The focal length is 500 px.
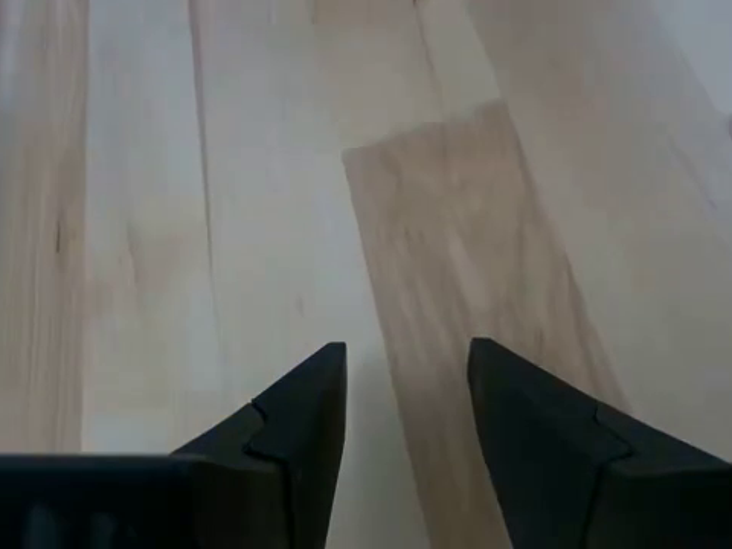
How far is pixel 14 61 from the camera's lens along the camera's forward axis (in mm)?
192

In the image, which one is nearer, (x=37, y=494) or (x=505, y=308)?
(x=37, y=494)

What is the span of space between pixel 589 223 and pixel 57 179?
16.6cm

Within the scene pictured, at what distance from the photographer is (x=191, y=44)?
0.168 m

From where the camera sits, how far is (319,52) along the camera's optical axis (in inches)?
6.00

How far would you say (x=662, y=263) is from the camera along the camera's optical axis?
10.8 cm

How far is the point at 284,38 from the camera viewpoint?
0.518ft

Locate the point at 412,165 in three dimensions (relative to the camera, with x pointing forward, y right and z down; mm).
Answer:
(132, 12, -29)

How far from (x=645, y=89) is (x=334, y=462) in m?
0.114

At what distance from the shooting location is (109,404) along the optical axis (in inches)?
5.26

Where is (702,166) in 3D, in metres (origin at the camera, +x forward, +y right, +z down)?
(0.112, 0.077, -0.025)

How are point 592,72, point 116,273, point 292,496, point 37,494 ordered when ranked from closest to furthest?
point 37,494
point 292,496
point 592,72
point 116,273

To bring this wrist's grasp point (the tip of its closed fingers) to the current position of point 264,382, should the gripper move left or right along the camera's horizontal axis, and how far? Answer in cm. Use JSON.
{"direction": "left", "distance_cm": 3.6}

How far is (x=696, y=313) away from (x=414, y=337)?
6.0 cm

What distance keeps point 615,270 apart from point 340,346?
63 mm

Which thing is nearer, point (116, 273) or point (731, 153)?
point (731, 153)

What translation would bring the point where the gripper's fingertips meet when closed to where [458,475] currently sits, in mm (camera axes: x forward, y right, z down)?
(-4, 9, 23)

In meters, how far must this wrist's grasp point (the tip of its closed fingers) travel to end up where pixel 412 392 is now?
0.008

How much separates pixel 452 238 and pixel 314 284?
37 millimetres

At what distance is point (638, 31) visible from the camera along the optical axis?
12.7 cm

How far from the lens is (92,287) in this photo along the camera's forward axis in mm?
148

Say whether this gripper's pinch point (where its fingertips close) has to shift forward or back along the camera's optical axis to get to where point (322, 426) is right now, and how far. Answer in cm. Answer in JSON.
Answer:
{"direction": "back", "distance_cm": 3.2}

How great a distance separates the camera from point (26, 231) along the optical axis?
162mm

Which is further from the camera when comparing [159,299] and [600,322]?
[159,299]

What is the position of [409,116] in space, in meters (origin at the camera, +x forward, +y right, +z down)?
(0.137, 0.012, -0.044)

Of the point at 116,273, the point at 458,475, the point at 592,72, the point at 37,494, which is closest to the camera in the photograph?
the point at 37,494
